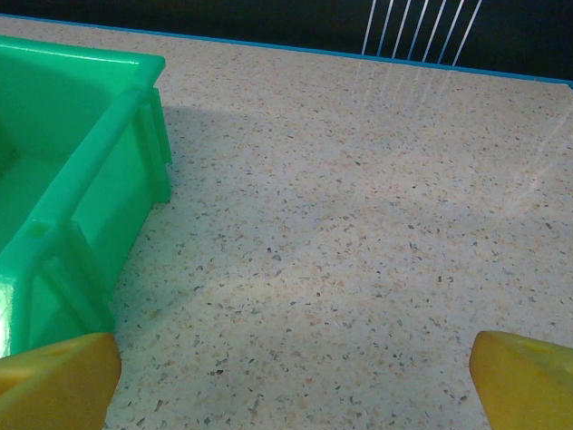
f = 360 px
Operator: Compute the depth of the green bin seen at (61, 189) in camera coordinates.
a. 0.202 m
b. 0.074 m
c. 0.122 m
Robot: c
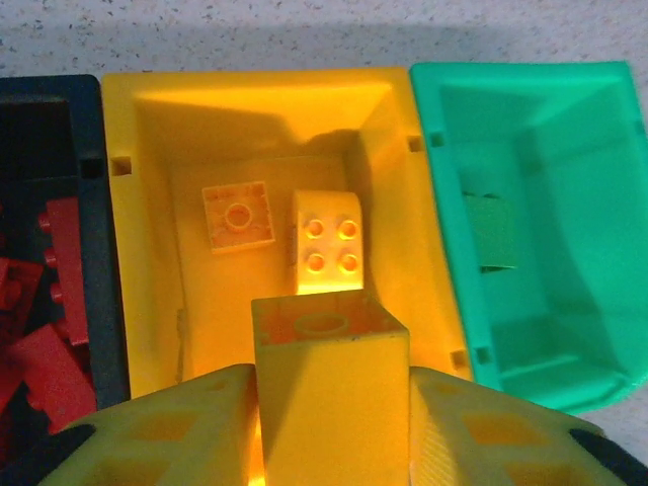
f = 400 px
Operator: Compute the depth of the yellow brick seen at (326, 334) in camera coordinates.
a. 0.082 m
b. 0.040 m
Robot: a
